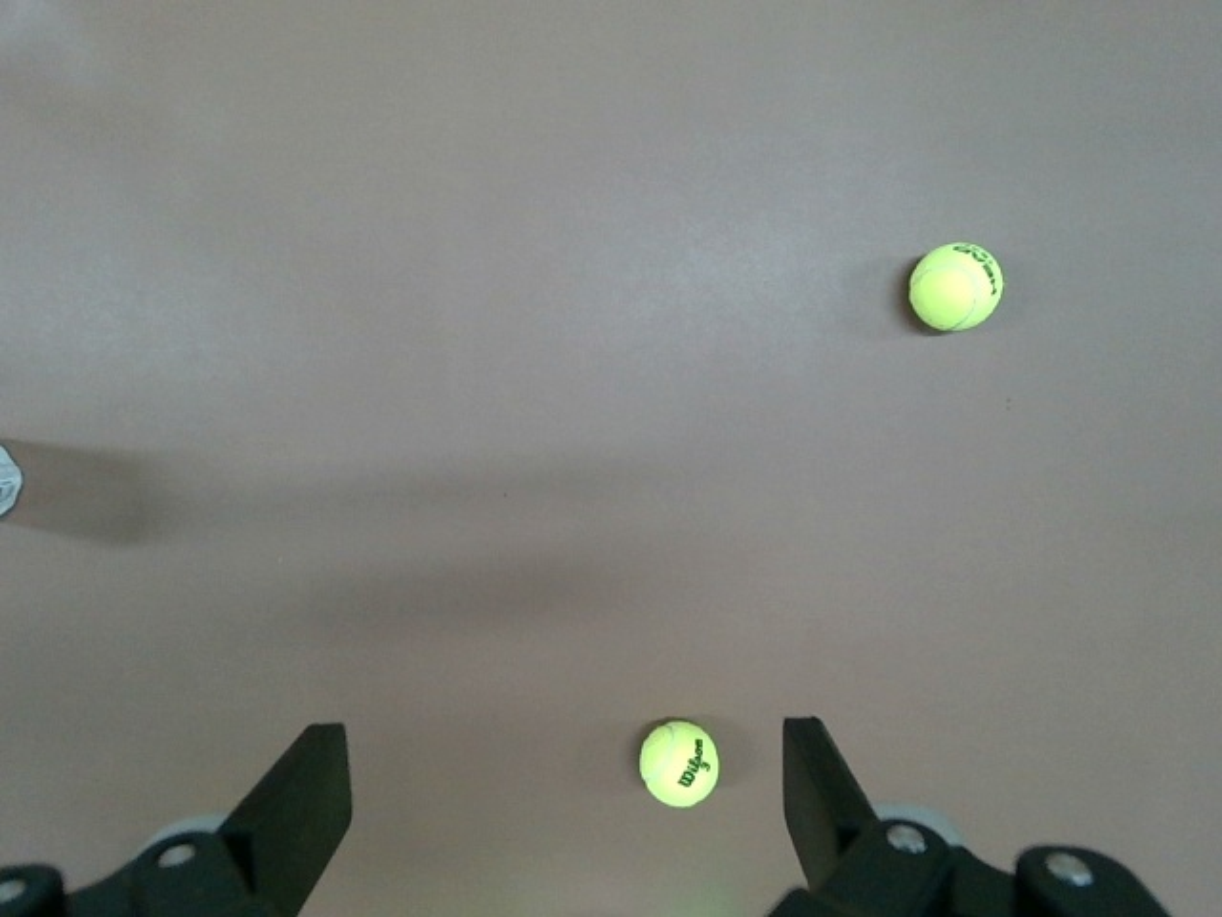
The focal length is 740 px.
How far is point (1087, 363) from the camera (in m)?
0.614
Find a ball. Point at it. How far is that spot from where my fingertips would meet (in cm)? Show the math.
Where the fingertips would meet: at (566, 730), depth: about 16.4 cm
Ball: at (957, 281), depth: about 55.4 cm
Forward = object depth - fingertip depth = 55.4 - 16.4 = 39.0 cm
Right of the fingertips: about 26.9 cm
Down from the fingertips: about -19.5 cm
Distance = sqrt(forward^2 + right^2 + down^2) = sqrt(39.0^2 + 26.9^2 + (-19.5)^2) = 51.2 cm
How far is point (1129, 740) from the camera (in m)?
0.662
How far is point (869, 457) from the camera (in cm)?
63.1
